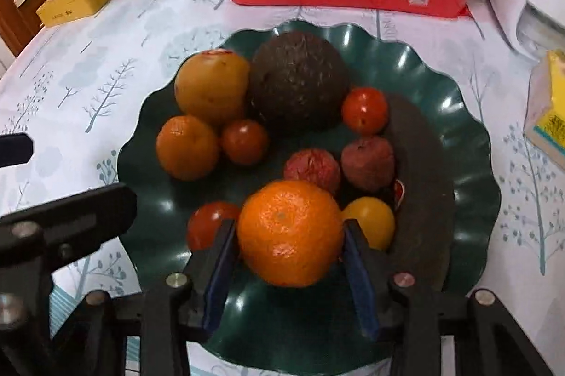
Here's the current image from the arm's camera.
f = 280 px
<question>Which side of the yellow-orange fruit near <210, 87> needs a block so the avocado can't slide sideways into it, right or left, from the camera's view?</question>
<answer>right</answer>
<question>Which way would a fan aimed from the bright mandarin near <290, 232> at the small mandarin near <187, 147> push the air, left or right as seen by the camera?</question>
<answer>left</answer>
<question>Working left-to-right across the frame, which of the avocado and the small mandarin near <187, 147> gets handled last, the small mandarin near <187, 147> or the avocado?</question>
<answer>the avocado</answer>
<question>Subtracting the camera distance of the small mandarin near <187, 147> from that of the bright mandarin near <290, 232>, is the result positive or negative?</question>
<answer>negative</answer>
<question>In a depth visualization where nearer surfaces are drawn brighter, which would appear brighter, the bright mandarin near <290, 232> or the avocado?</question>
<answer>the bright mandarin</answer>
<question>Reading the picture downward from its upper edge, which comes last, the avocado or the bright mandarin near <290, 232>?</question>
<answer>the bright mandarin</answer>
